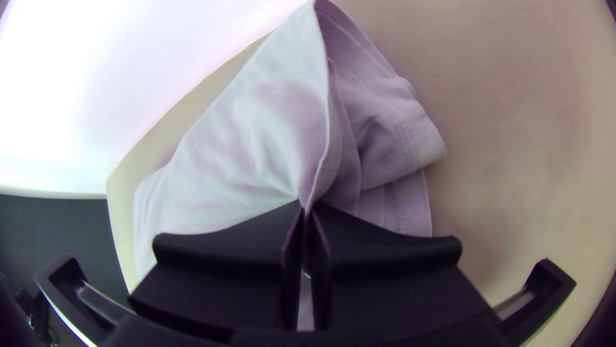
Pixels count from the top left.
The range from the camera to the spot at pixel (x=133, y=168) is 12 inches.
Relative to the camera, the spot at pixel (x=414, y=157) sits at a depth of 4 inches.
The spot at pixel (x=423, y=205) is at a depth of 4 inches.
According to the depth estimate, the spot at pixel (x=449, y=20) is 3 inches from the camera.
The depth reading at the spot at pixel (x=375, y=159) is 4 inches.
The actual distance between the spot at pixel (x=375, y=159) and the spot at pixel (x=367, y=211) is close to 1 inch.
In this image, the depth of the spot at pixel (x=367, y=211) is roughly 4 inches.
